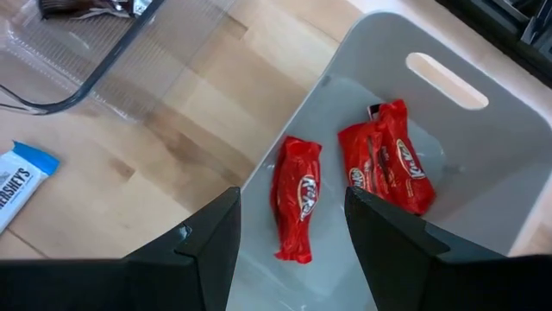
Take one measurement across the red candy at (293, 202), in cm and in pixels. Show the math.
Real size ≈ 8.4 cm
Edges: (287, 260), (301, 140)
Size in pixels = √((301 - 287)² + (260 - 140)²) = 121 px
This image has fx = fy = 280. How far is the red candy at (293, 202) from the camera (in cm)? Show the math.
Depth = focal length · real size / size in pixels = 280 · 8.4 / 121 = 19.4 cm
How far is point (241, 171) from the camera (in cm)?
21.9
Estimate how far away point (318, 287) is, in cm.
21.2
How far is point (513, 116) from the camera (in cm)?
16.3
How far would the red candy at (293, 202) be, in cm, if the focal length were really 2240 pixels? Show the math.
Depth = focal length · real size / size in pixels = 2240 · 8.4 / 121 = 155.5 cm
